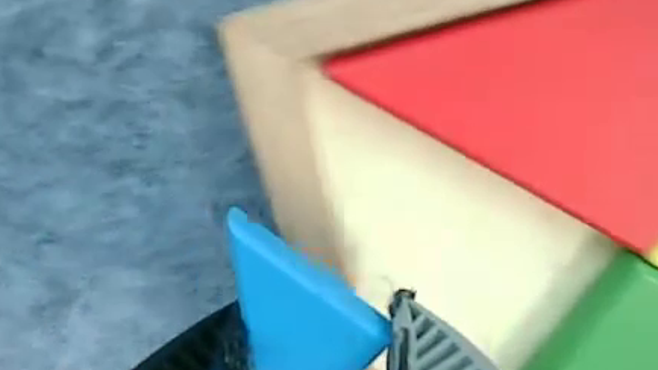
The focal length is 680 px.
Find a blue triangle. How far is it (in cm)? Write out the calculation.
Pixel: (288, 293)
Opposite edges: (249, 335), (379, 313)
Apparent span = √((379 − 249)² + (335 − 313)²) = 132 px
True span ≈ 2.4 cm
Depth = focal length × true span / apparent span = 680 × 2.4 / 132 = 12.4 cm
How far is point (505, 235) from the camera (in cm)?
13.0
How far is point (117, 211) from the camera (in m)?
0.13
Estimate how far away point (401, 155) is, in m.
0.12
